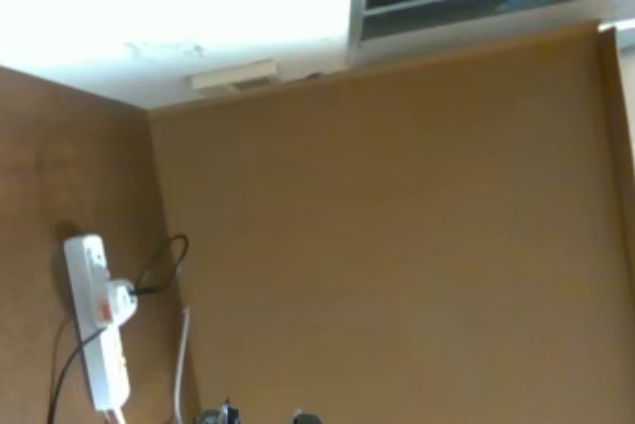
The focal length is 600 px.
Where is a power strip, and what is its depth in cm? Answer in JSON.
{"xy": [105, 358], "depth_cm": 69.4}
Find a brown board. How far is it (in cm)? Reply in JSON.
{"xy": [402, 199], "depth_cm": 102.0}
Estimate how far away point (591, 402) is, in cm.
99.3
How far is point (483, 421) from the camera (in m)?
1.027
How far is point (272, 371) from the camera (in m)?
1.088
